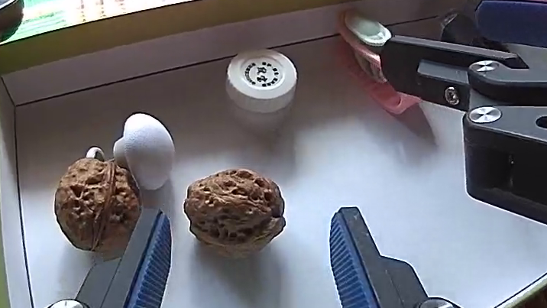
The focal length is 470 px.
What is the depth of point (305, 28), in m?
0.210
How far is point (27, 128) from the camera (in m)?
0.176
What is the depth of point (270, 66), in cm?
18.1
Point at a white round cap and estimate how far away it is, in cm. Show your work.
Pixel: (263, 76)
Opposite edges: (226, 81), (296, 81)
Apparent span = 296 - 226 = 70 px
Actual span: about 2.6 cm
Depth = focal length * actual span / apparent span = 470 * 2.6 / 70 = 17.5 cm
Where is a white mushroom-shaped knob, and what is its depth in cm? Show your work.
Pixel: (144, 149)
Opposite edges: (124, 126), (170, 176)
Apparent span = sqrt((170 - 124)^2 + (176 - 126)^2) = 68 px
Actual span: about 2.3 cm
Depth = focal length * actual span / apparent span = 470 * 2.3 / 68 = 15.9 cm
